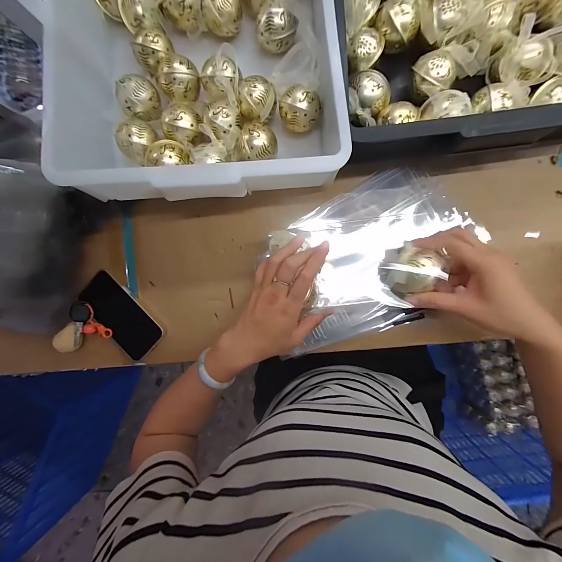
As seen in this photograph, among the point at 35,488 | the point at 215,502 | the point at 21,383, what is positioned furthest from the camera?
the point at 21,383

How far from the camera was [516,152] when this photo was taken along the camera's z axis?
14.22 inches

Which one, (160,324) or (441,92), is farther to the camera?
(160,324)

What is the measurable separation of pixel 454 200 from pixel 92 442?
1.384 m

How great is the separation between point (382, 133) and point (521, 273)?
0.274m

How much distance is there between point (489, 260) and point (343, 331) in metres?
0.189

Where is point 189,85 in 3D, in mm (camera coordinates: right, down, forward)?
(-127, -270, 364)

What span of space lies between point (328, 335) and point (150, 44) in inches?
18.32

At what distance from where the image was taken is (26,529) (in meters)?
0.946

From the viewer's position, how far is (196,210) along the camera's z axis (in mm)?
409

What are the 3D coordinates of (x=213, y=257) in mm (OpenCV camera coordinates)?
(-105, -36, 409)

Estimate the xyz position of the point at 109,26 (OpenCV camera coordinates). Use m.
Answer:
(-0.255, -0.378, 0.392)

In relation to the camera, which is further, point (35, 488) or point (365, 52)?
point (35, 488)

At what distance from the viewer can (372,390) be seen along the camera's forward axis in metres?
0.397

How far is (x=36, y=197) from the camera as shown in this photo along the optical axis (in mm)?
314

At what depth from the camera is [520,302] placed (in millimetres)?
262

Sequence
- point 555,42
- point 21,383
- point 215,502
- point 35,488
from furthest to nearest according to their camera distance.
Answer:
point 21,383, point 35,488, point 555,42, point 215,502

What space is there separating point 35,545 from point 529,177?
1.861 metres

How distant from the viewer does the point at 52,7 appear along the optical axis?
0.307 metres

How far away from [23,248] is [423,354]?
60.0cm

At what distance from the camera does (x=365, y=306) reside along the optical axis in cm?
37.0

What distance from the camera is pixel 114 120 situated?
38.7 cm

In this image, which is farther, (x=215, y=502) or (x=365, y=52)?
(x=365, y=52)
